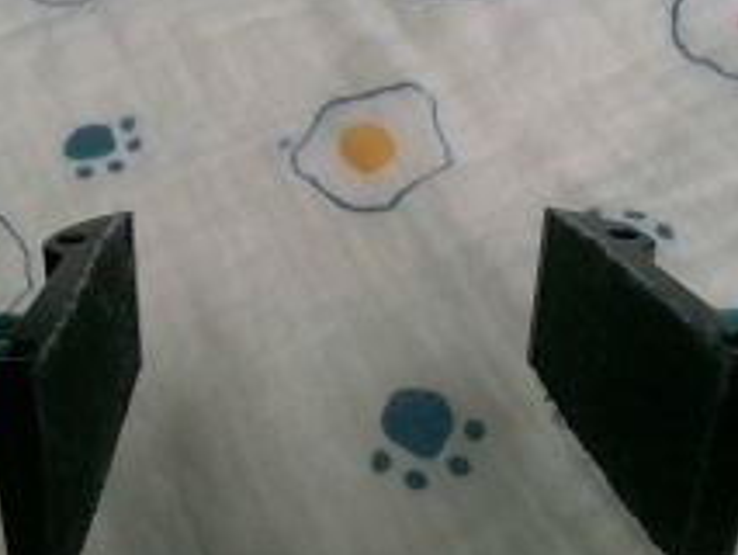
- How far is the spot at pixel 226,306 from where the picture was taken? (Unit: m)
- About 0.130 meters
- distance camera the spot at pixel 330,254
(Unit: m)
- About 0.135 meters
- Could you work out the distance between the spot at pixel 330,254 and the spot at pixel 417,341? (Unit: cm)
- About 2.2 centimeters
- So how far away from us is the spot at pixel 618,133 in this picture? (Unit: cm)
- About 15.1 centimeters
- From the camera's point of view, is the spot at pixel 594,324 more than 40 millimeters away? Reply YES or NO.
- YES
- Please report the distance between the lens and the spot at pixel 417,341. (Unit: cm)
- About 12.8 centimeters
